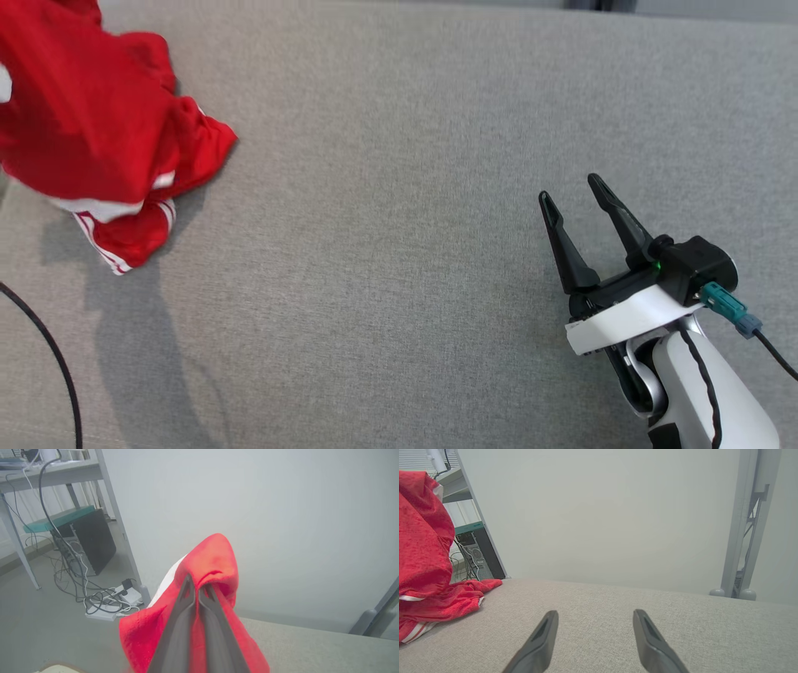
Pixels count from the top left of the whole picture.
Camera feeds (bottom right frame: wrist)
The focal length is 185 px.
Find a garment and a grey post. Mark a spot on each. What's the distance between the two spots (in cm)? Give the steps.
Garment: at (404, 543), depth ≈ 28.3 cm
Grey post: at (743, 524), depth ≈ 43.4 cm
Gap across the image ≈ 66.7 cm
Depth gap = 43.4 - 28.3 = 15.1 cm
Total distance = √(gap across the image² + depth gap²) = √(66.7² + 15.1²) = 68.4 cm
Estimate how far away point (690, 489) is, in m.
0.447
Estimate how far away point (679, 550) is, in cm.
52.2
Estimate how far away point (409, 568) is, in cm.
28.1
